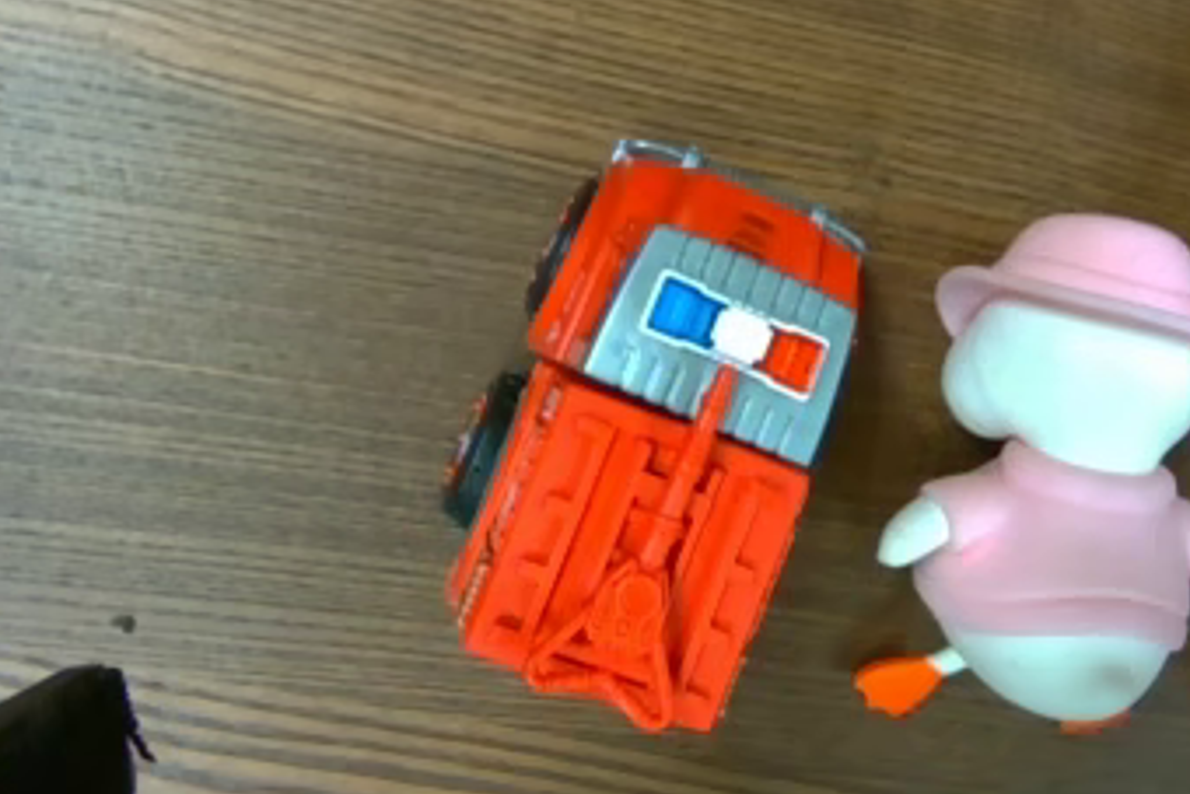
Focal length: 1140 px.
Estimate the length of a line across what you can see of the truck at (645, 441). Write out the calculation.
Actual size ≈ 9.7 cm
Opposite edges: (546, 690), (750, 180)
Apparent size = sqrt((750 - 546)^2 + (690 - 180)^2) = 549 px
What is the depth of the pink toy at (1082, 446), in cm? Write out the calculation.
Actual size ≈ 9.9 cm
Opposite edges: (1039, 713), (1119, 219)
Apparent size = sqrt((1119 - 1039)^2 + (713 - 219)^2) = 500 px
Depth = focal length * actual size / apparent size = 1140 * 9.9 / 500 = 22.6 cm
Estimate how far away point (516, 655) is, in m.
0.18
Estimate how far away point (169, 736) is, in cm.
23.3
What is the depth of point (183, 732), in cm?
23.4
